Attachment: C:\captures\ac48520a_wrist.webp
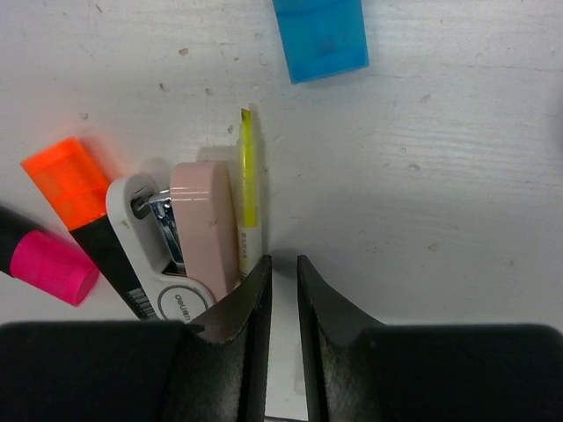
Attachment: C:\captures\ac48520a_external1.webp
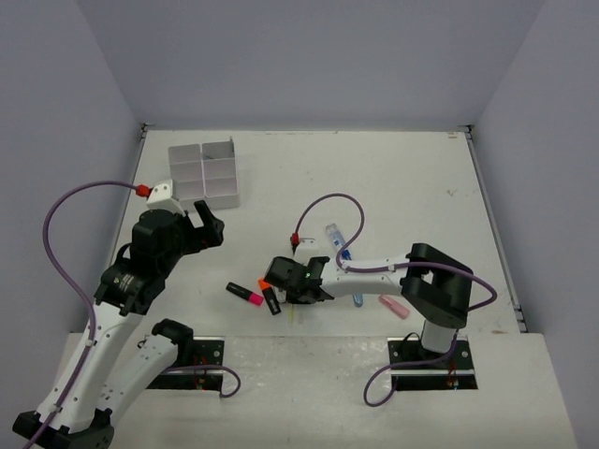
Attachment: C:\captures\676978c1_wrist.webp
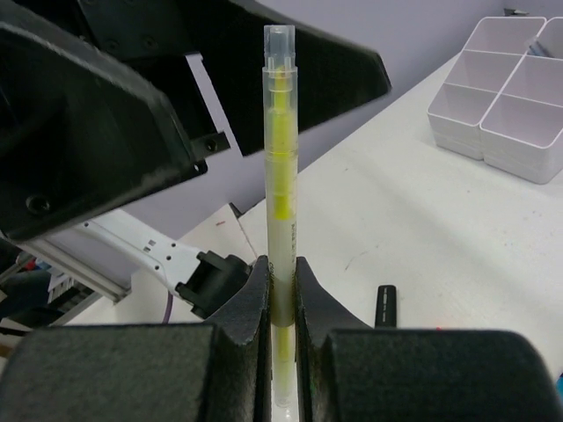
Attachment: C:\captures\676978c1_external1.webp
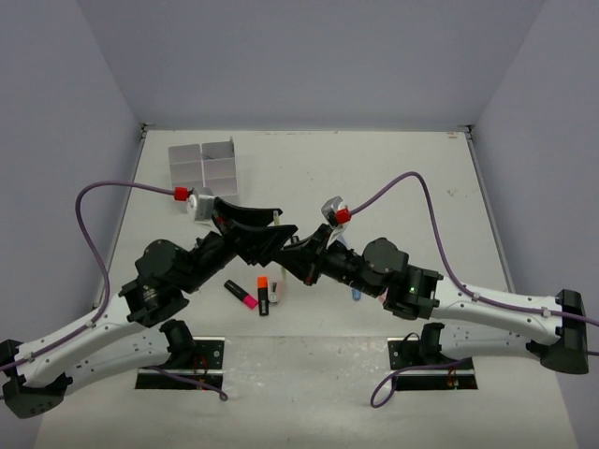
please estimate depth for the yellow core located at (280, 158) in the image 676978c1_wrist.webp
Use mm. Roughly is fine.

About 99 mm

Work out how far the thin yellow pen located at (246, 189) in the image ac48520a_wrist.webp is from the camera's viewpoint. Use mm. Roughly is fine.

About 135 mm

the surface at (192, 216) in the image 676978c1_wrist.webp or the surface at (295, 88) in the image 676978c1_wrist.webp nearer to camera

The surface at (295, 88) in the image 676978c1_wrist.webp

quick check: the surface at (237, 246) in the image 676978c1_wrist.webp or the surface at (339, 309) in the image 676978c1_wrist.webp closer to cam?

The surface at (339, 309) in the image 676978c1_wrist.webp

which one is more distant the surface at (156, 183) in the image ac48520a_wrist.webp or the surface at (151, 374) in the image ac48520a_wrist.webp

The surface at (156, 183) in the image ac48520a_wrist.webp

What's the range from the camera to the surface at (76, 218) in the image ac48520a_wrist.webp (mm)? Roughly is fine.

About 138 mm

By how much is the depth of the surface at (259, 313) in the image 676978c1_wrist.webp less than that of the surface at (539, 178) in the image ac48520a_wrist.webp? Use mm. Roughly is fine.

40 mm

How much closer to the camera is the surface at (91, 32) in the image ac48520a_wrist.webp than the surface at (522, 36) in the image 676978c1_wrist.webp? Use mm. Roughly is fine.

346 mm

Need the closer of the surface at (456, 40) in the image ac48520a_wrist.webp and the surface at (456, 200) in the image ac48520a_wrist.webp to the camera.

The surface at (456, 40) in the image ac48520a_wrist.webp

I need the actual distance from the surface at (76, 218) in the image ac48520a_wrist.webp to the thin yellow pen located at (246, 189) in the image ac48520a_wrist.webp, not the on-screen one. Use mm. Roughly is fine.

About 70 mm

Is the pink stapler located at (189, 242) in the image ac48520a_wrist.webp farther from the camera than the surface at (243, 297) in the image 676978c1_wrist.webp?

Yep

